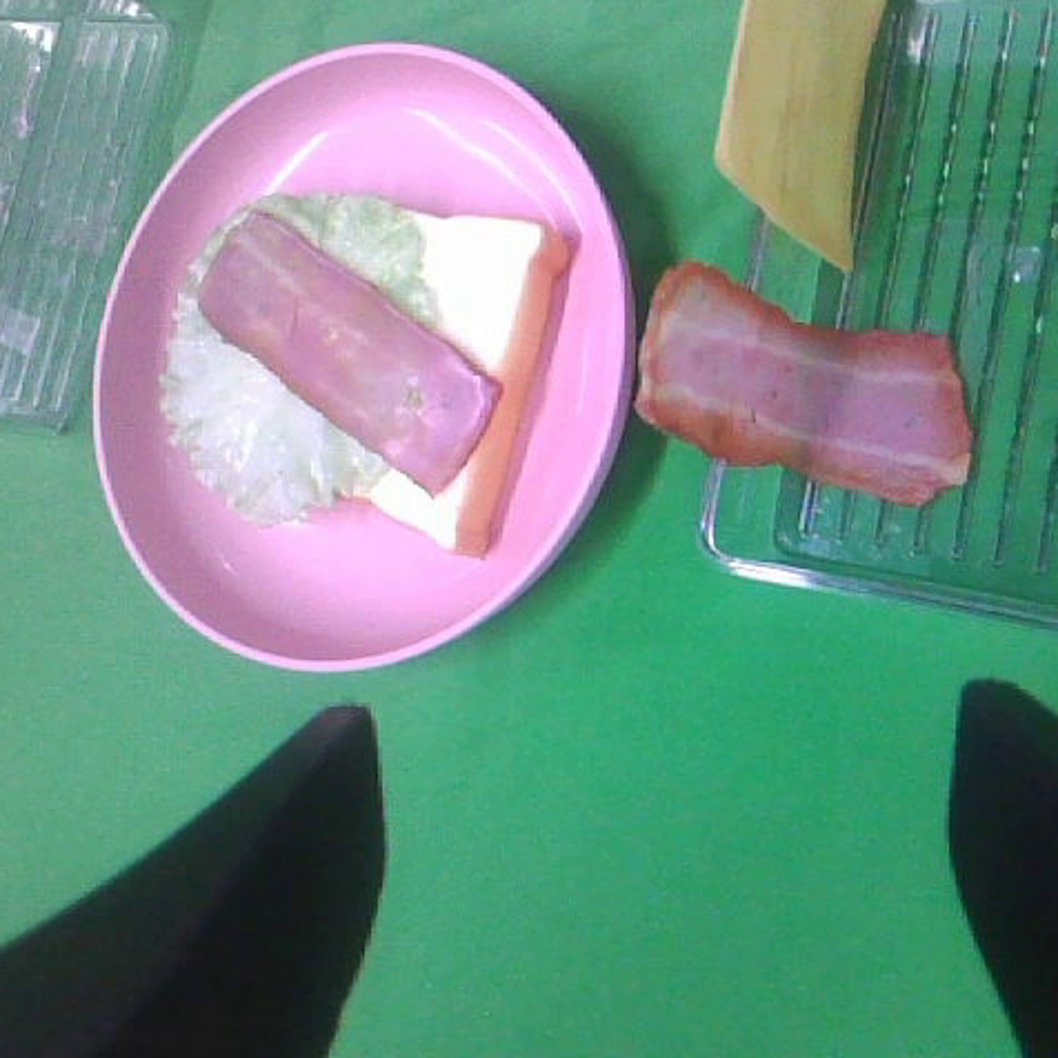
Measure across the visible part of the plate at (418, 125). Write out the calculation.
Real size ~ 21.4 cm
Opposite edges: (363, 45), (363, 667)
Size in pixels = 667 - 45 = 622 px
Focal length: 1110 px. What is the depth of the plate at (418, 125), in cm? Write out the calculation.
Depth = focal length * real size / size in pixels = 1110 * 21.4 / 622 = 38.2 cm
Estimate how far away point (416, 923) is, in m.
0.36
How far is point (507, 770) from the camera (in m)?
0.36
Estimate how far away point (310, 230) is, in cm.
39.2
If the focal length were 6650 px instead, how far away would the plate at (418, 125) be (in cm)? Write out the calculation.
Depth = focal length * real size / size in pixels = 6650 * 21.4 / 622 = 228.8 cm
